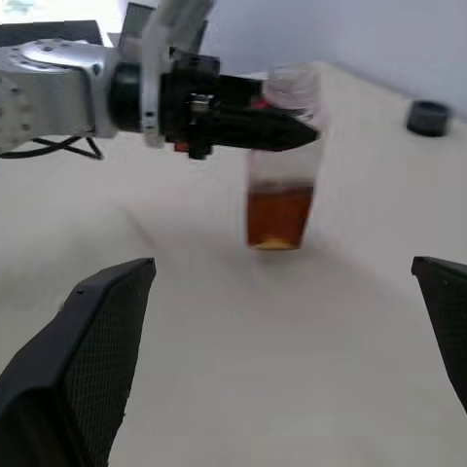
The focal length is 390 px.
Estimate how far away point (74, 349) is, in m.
0.061
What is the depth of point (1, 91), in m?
0.249
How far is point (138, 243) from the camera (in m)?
0.397
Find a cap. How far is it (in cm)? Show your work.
Position in the image: (429, 117)
Opposite edges: (410, 113), (447, 124)
Size in the image = sqrt((447 - 410)^2 + (124 - 113)^2) = 39 px
Real size ≈ 6.1 cm
Depth = focal length * real size / size in the image = 390 * 6.1 / 39 = 61.0 cm
